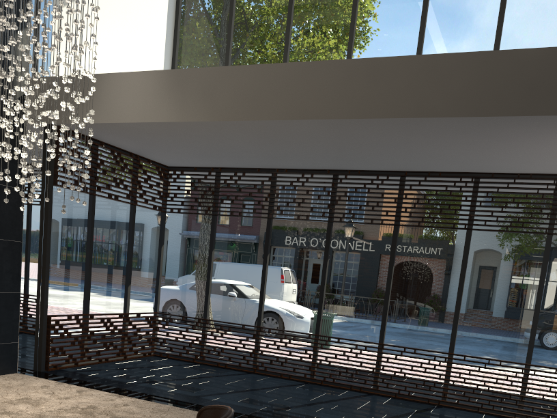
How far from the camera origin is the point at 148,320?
8.49 meters

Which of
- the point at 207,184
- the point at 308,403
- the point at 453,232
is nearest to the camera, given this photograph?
the point at 308,403

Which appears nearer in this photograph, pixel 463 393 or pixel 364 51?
pixel 463 393

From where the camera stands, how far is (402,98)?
213 inches

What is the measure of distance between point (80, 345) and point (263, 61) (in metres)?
4.48

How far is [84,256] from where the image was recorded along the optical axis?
24.4ft

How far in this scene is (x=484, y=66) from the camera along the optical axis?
518cm

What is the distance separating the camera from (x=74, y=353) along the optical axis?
707 cm

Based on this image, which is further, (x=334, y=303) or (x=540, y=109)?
(x=334, y=303)

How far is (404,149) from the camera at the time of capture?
648cm

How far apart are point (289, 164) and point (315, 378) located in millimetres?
2798

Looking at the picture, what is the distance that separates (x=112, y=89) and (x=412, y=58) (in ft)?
10.2

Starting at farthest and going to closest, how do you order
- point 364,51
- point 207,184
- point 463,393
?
point 207,184
point 364,51
point 463,393

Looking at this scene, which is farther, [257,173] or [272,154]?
[257,173]

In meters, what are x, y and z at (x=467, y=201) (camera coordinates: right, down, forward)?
(2.21, -0.07, 7.24)

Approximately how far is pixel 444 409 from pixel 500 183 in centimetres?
270

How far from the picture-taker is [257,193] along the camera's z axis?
329 inches

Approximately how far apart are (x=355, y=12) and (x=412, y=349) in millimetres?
4227

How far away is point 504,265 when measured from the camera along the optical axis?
7.04 metres

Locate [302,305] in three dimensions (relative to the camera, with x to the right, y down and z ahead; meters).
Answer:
(0.33, 1.28, 7.92)

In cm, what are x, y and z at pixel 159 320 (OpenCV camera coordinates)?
(-179, 163, 868)

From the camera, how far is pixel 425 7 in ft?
25.8

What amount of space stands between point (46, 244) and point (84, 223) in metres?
0.74
